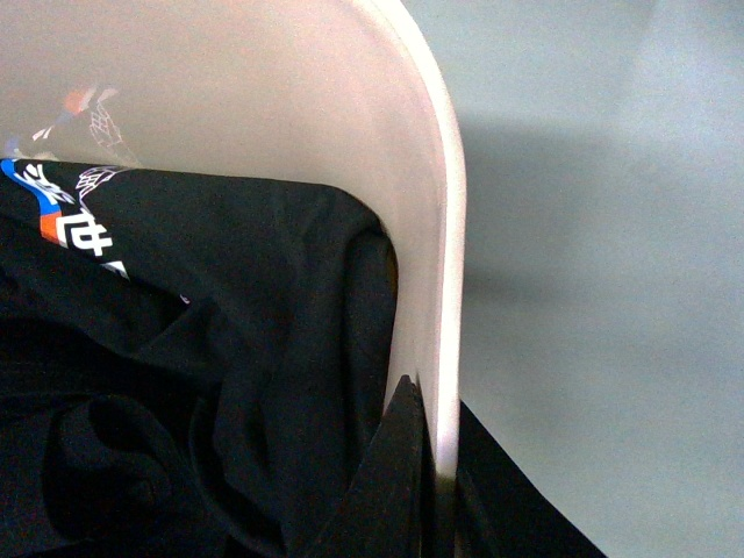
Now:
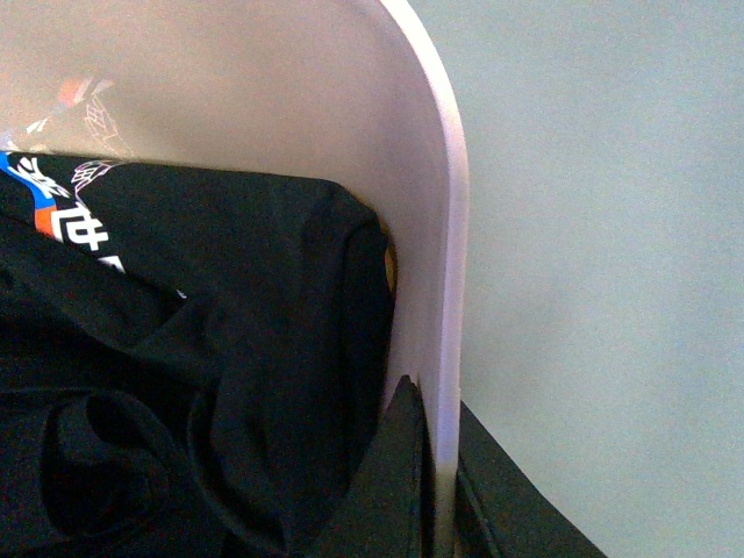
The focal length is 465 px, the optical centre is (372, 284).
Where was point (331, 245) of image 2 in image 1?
moved
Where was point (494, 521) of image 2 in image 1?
on the gripper
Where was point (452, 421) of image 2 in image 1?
on the gripper
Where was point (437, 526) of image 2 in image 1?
on the gripper
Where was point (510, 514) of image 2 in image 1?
on the gripper
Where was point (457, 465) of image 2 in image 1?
on the gripper
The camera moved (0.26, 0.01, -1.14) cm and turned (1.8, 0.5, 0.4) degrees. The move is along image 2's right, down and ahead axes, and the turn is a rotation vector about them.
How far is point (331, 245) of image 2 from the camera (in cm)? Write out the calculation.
Same point in image 1: it moved, so can't triangulate
Depth ≈ 18.8 cm
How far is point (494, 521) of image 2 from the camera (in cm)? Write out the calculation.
Same point in image 1: it moves with the camera, so can't triangulate
Depth ≈ 6.3 cm
